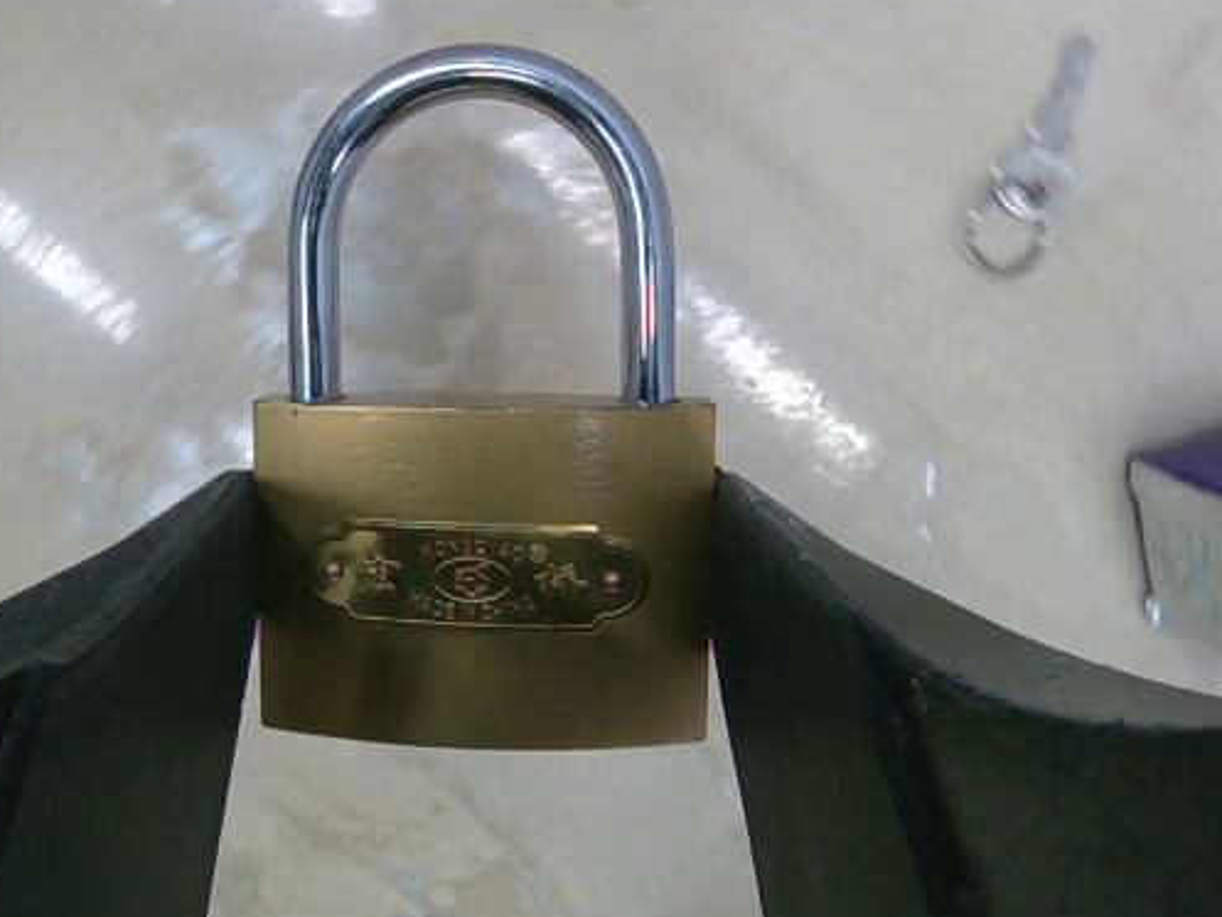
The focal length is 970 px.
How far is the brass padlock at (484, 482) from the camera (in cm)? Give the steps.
Actual span ≈ 9.7 cm
Opposite edges: (484, 47), (484, 746)
Span in pixels = 746 − 47 = 699 px
Distance = focal length × actual span ÷ span in pixels = 970 × 9.7 ÷ 699 = 13.5 cm
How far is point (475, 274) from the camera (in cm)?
23.6
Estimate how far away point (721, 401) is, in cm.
24.2
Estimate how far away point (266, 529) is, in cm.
13.7
